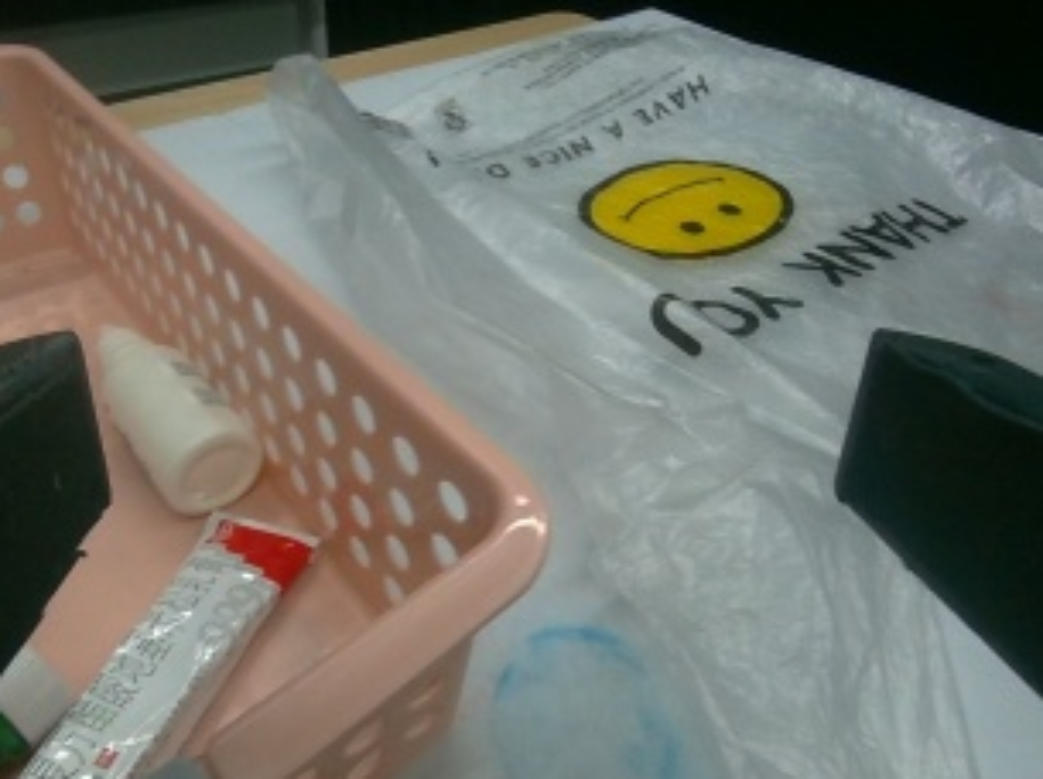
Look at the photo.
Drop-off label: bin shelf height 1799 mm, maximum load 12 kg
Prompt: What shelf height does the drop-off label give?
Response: 1799 mm

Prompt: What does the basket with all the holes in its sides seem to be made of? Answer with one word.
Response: Plastic

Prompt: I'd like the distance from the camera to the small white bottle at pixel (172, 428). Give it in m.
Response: 0.208 m.

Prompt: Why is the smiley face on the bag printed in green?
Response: The smiley face is actually yellow, not green.

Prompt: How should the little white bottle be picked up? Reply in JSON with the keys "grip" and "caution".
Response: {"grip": "hold it gently around the middle of its body", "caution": "avoid squeezing hard, in case it has liquid inside"}

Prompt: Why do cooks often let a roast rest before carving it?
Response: Resting helps the meat hold on to its juices when it is cut.

